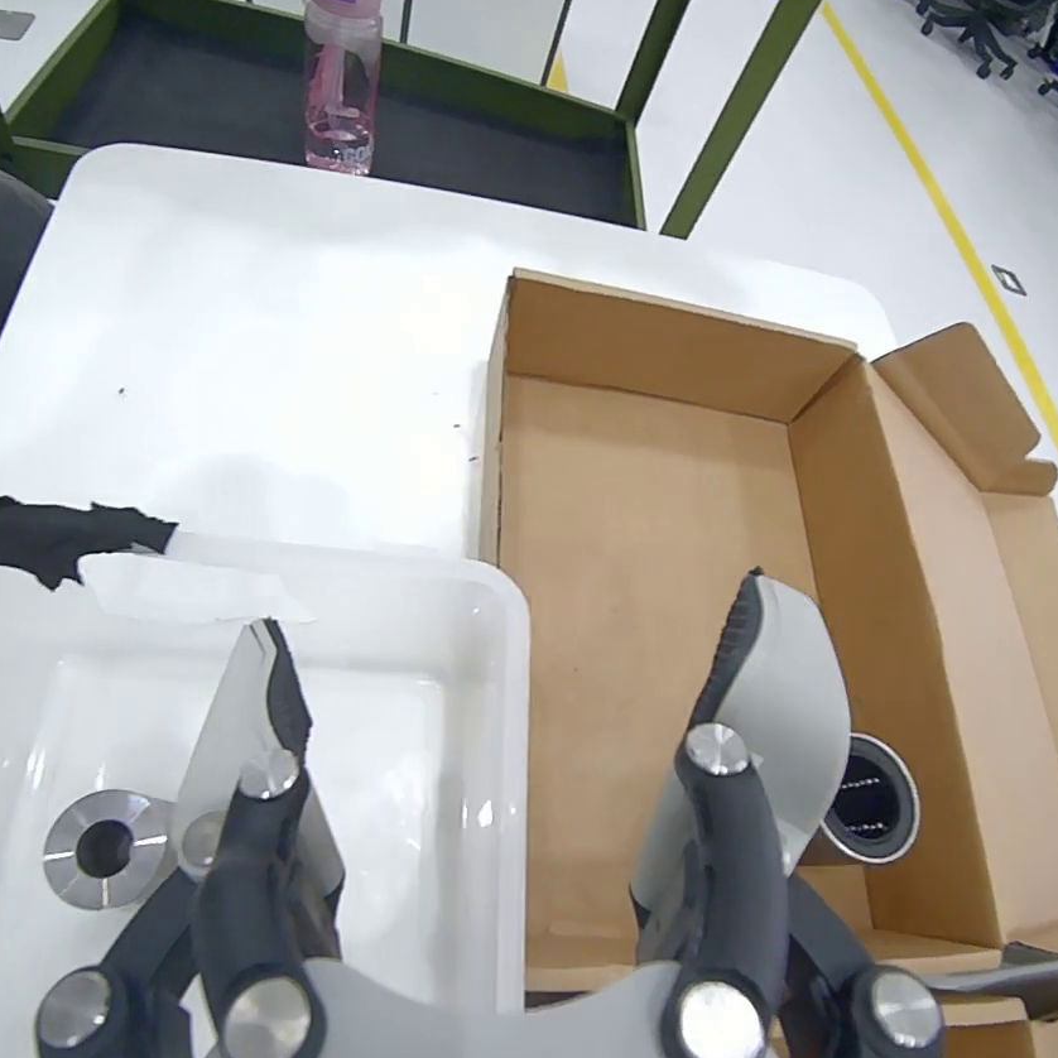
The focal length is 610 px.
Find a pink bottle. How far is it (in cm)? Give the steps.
Pixel: (337, 70)
Edge pixels: (306, 70), (380, 72)
Apparent size = √((380 − 306)² + (72 − 70)²) = 74 px
Physical size ≈ 7.4 cm
Depth = focal length × physical size / apparent size = 610 × 7.4 / 74 = 61.0 cm
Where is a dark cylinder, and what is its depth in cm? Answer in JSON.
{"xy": [870, 807], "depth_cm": 24.9}
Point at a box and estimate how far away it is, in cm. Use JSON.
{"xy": [641, 499], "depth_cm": 35.5}
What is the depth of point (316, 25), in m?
0.537
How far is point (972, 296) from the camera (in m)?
1.746
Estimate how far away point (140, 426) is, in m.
0.308
